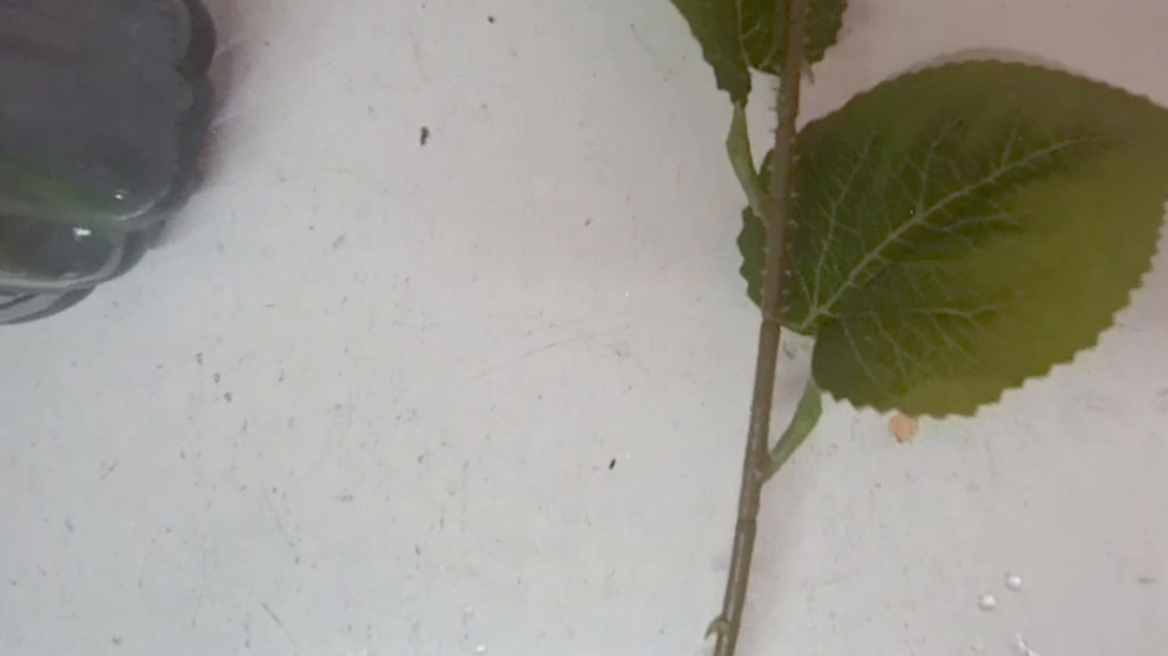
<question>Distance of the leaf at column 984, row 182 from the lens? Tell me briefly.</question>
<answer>Roughly 7.2 inches from the viewpoint.</answer>
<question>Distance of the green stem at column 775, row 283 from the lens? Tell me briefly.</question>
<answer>Roughly 7.4 inches from the viewpoint.</answer>
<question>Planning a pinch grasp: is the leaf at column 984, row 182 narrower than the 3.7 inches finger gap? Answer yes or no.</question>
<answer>Yes.</answer>
